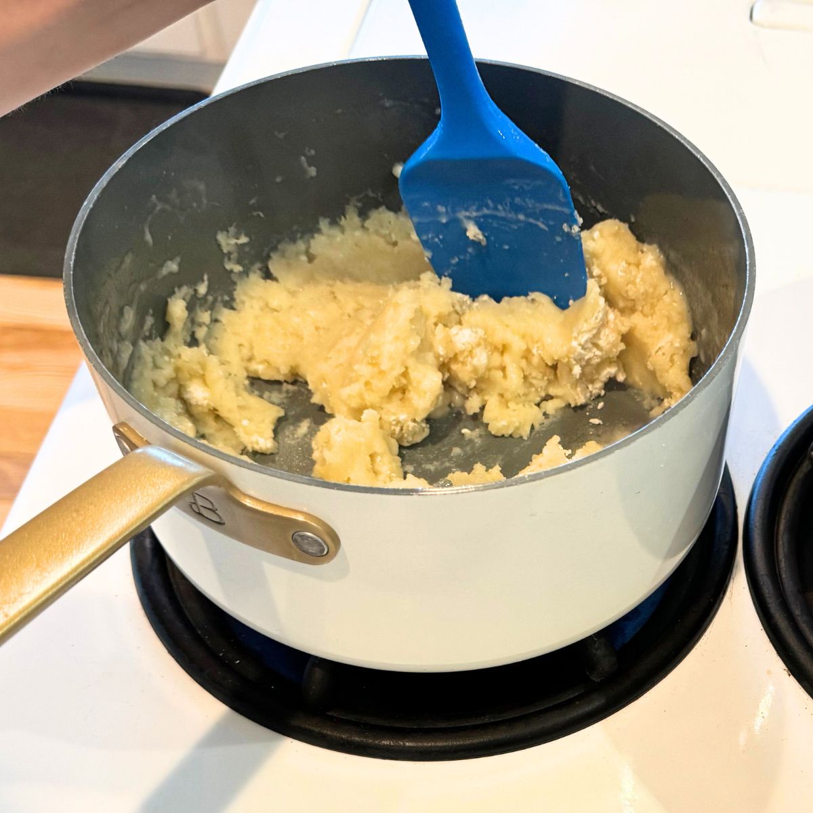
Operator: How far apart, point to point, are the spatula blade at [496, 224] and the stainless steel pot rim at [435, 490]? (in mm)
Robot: 163 mm.
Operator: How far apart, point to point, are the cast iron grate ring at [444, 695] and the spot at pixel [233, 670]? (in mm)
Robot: 64 mm.
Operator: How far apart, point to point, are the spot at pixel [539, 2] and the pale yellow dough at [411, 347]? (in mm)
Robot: 203 mm.
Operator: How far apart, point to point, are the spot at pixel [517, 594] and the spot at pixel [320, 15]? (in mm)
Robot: 311 mm.
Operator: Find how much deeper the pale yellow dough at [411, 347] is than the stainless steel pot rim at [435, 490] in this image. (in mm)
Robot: 129 mm.
